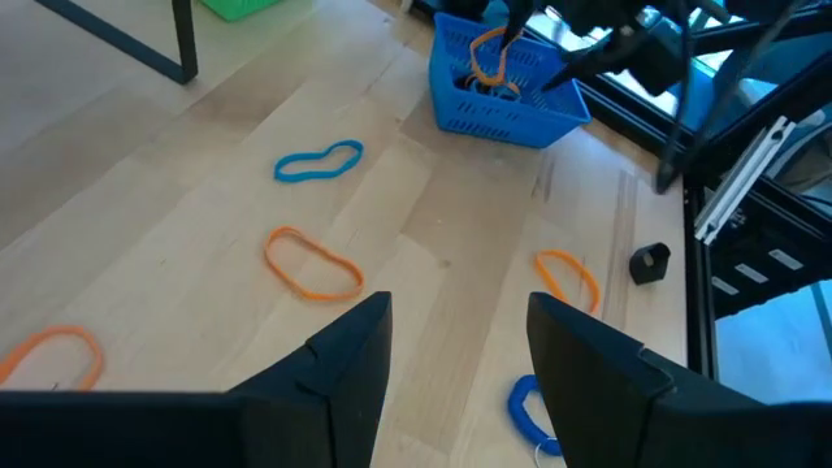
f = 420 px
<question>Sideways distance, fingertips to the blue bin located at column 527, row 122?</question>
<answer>Best guess: 9 centimetres right.</answer>
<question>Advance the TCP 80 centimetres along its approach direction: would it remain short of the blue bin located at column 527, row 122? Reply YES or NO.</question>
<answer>NO</answer>
